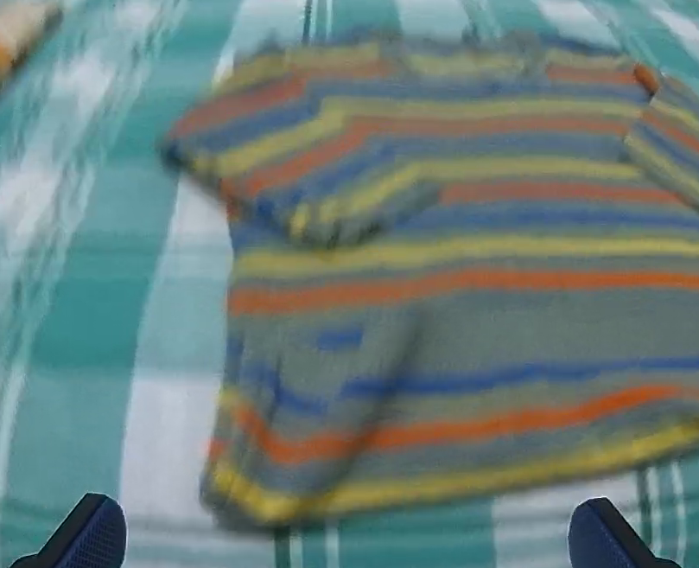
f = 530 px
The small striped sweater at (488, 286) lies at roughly 275 mm from the camera.
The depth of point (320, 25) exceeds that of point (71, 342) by 222 mm.
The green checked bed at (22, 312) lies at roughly 269 mm from the camera.
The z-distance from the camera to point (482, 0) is 523 mm.
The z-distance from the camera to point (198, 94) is 405 mm.
